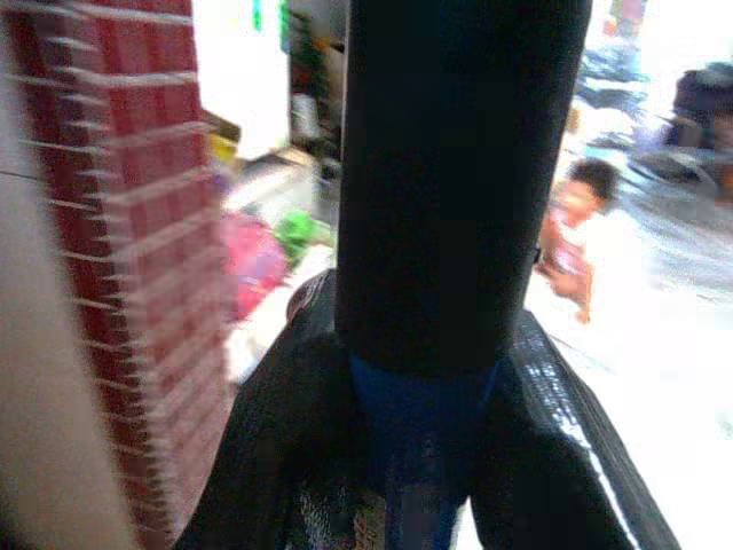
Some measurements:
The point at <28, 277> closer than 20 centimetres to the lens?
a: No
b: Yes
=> a
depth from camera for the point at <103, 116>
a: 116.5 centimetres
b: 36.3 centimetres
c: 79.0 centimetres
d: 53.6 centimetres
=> b
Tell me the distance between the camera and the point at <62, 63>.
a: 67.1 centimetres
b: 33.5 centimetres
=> b
